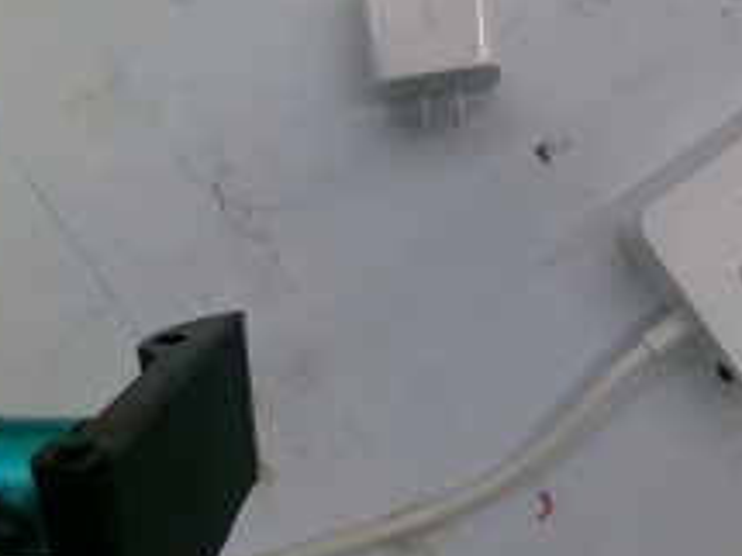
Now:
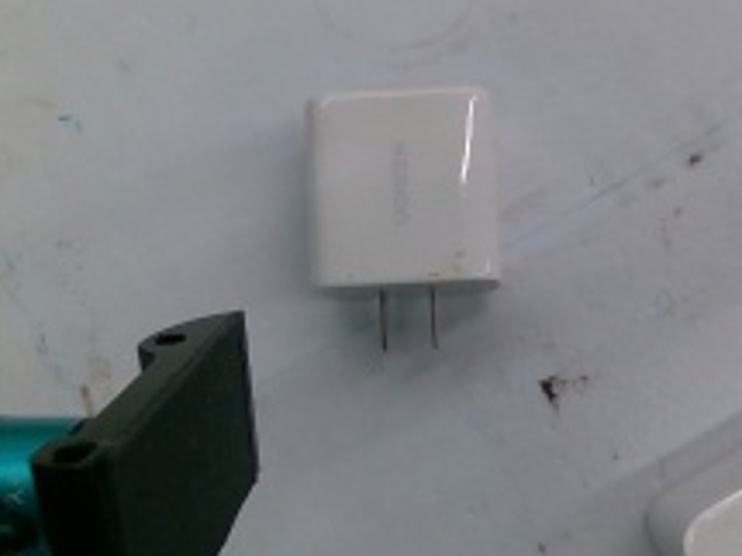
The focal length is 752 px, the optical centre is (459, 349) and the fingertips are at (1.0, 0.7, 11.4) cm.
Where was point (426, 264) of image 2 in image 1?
[449, 57]
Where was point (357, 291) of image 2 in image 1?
[402, 89]
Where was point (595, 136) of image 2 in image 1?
out of view
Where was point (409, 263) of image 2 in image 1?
[437, 58]
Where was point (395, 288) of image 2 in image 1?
[428, 82]
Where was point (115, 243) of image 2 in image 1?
[225, 81]
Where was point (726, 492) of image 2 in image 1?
[667, 192]
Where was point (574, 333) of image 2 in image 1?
[556, 111]
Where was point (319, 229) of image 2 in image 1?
[371, 45]
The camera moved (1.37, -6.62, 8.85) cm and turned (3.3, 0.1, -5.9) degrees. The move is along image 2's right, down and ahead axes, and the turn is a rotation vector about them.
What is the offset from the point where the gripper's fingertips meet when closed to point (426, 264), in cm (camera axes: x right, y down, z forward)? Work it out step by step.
Same point in image 1: (449, 57)
Lens distortion: small
With the camera's turn undone = (449, 57) rotated by (-3.3, -0.1, 5.9) degrees = (475, 106)
Disparity in y = 106 - 264 = -158 px
Pixels from centre = 106 - 349 = -243 px
Depth = (focal length * move down - pixels from centre * move ahead) / disparity = (752 * (-6.62) - (-243) * 8.85) / (-158) = (-4978.24 - (-2150.55)) / (-158) = -2827.69 / (-158) = 17.9 cm
Right of the camera = (x - centre x) * depth / focal length = (426 - 459) * 17.9 / 752 = -0.8 cm
Down from the camera = (y - centre y) * depth / focal length = (264 - 349) * 17.9 / 752 = -2.0 cm
From the fingertips = (right, down, depth) - fingertips = (-0.8, -2.0, 17.9) - (1.0, 0.7, 11.4) = (-1.8, -2.7, 6.5) cm
Between the fingers? no
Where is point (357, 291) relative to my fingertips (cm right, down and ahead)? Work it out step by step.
Same point in image 1: (402, 89)
Lens distortion: small
With the camera's turn undone = (402, 89) rotated by (-3.3, -0.1, 5.9) degrees = (426, 132)
Disparity in y = 132 - 291 = -159 px
Pixels from centre = 132 - 349 = -217 px
Depth = (focal length * move down - pixels from centre * move ahead) / disparity = (752 * (-6.62) - (-217) * 8.85) / (-159) = (-4978.24 - (-1920.45)) / (-159) = -3057.79 / (-159) = 19.2 cm
Right of the camera = (x - centre x) * depth / focal length = (357 - 459) * 19.2 / 752 = -2.6 cm
Down from the camera = (y - centre y) * depth / focal length = (291 - 349) * 19.2 / 752 = -1.5 cm
From the fingertips = (right, down, depth) - fingertips = (-2.6, -1.5, 19.2) - (1.0, 0.7, 11.4) = (-3.6, -2.2, 7.8) cm
Between the fingers? no
